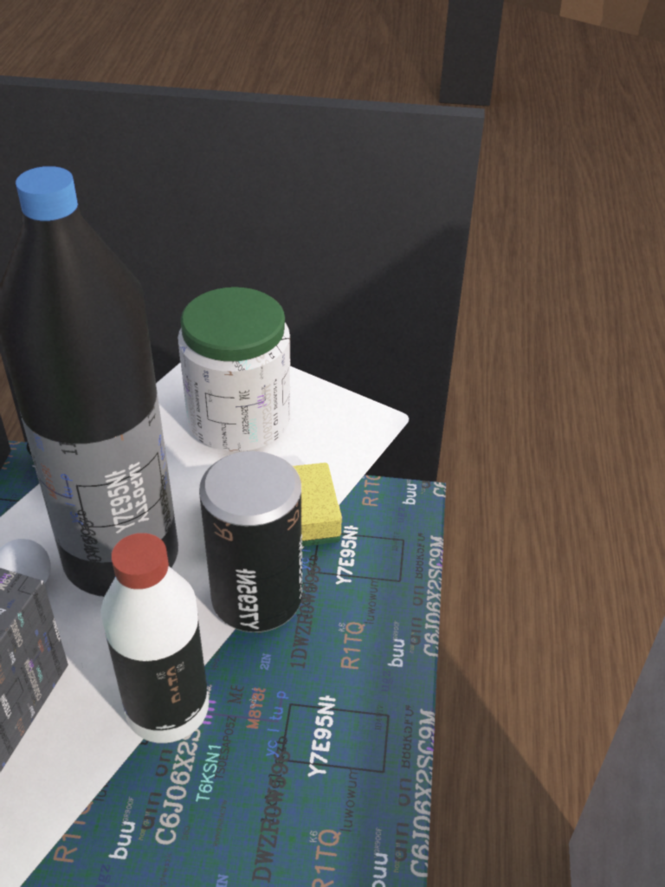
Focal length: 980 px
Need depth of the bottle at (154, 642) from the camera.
about 21.9 inches

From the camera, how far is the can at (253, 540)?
about 24.4 inches

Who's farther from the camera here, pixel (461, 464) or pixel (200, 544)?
pixel (461, 464)

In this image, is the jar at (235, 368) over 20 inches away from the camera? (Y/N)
Y

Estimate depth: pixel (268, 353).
about 30.2 inches

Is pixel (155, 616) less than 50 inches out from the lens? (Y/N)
Y

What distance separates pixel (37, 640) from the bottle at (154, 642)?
about 4.2 inches

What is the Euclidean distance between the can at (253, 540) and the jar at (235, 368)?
about 7.2 inches

